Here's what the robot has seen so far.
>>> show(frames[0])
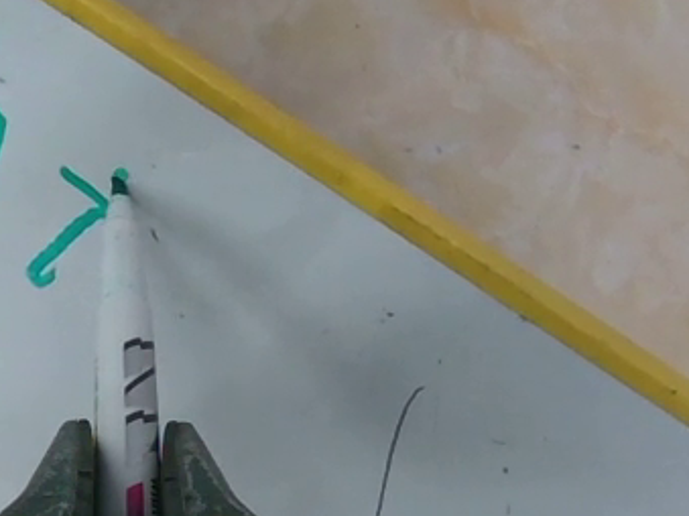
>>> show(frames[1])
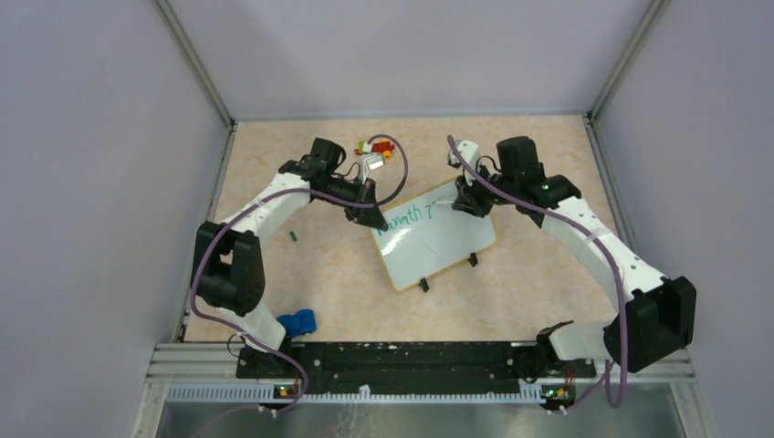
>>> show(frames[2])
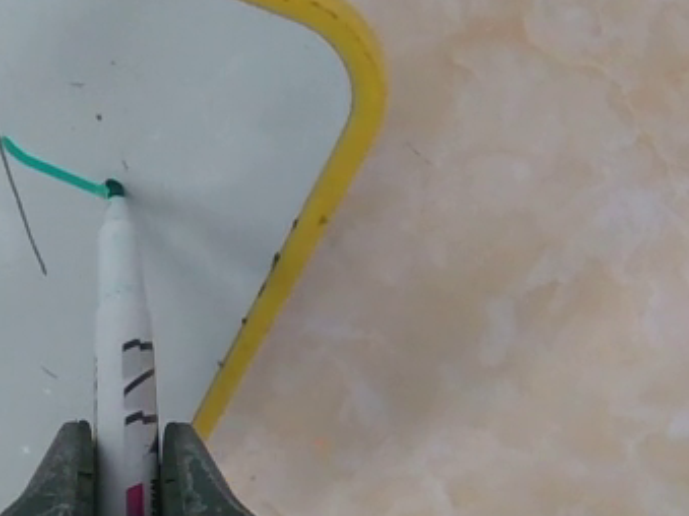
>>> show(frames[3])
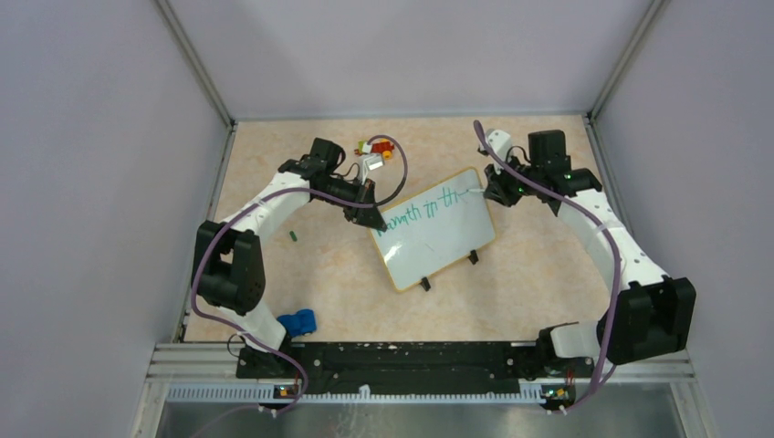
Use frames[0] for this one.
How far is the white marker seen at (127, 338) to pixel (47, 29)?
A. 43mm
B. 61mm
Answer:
B. 61mm
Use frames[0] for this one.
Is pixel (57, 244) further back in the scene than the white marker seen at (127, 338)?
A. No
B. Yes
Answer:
B. Yes
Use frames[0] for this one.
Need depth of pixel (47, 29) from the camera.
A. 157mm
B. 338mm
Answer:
A. 157mm
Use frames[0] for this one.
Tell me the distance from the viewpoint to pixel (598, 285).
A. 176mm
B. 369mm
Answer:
B. 369mm
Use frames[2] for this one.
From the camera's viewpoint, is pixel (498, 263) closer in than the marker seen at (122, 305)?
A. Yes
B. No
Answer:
B. No
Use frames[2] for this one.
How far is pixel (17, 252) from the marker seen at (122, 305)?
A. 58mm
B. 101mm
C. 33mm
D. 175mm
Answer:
A. 58mm
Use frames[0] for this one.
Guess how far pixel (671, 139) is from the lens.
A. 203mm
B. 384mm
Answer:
B. 384mm
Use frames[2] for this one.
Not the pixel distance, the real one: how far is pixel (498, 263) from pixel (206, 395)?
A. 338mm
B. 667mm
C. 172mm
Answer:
C. 172mm
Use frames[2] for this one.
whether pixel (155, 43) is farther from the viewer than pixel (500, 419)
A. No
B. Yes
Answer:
A. No
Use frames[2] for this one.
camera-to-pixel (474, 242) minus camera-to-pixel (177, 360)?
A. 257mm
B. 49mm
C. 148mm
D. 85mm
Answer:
C. 148mm
